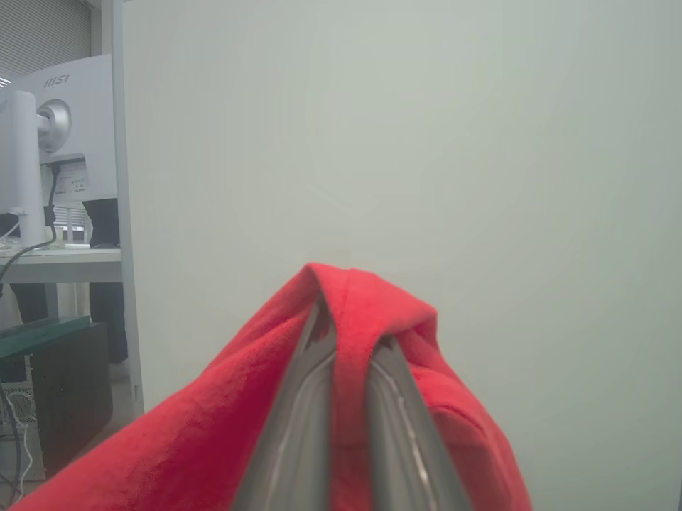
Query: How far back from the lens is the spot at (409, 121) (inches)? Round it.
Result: 22 in
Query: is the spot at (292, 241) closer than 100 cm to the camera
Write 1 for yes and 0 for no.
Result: 1
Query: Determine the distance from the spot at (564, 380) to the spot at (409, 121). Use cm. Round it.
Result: 48 cm
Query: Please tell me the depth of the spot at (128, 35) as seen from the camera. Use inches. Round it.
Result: 25 in
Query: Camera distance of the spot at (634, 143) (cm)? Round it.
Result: 50 cm
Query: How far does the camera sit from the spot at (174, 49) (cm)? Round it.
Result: 62 cm
